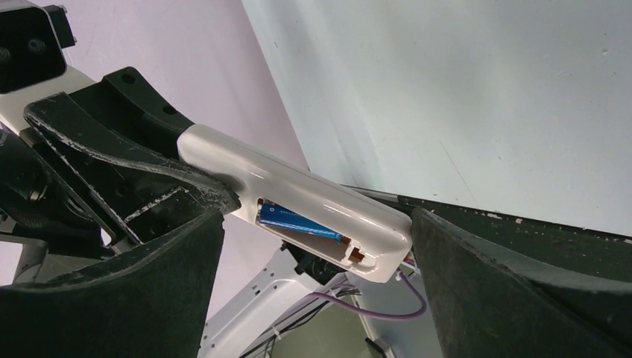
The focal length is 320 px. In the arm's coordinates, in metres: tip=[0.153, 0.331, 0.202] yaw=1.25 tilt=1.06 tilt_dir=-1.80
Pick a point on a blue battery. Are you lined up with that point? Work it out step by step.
Blue battery: at (277, 216)
Where the gripper would land, going straight down: (568, 92)
Offset right in the picture ≈ -0.015 m
Offset up in the picture ≈ -0.009 m
Picture right, in the arm's axes = (cos(yaw), sin(yaw)) = (cos(1.25), sin(1.25)) = (0.315, 0.949)
Picture up, in the arm's axes = (-sin(yaw), cos(yaw)) = (-0.949, 0.315)
Move = offset right * picture right + offset up * picture up = -0.015 * (0.315, 0.949) + (-0.009) * (-0.949, 0.315) = (0.004, -0.017) m
Target = tip + move = (0.153, 0.331) + (0.004, -0.017) = (0.157, 0.314) m
Length of the move = sqrt(0.004^2 + (-0.017)^2) = 0.017 m
Lined up (within 0.02 m)? 0.017 < 0.02, so yes
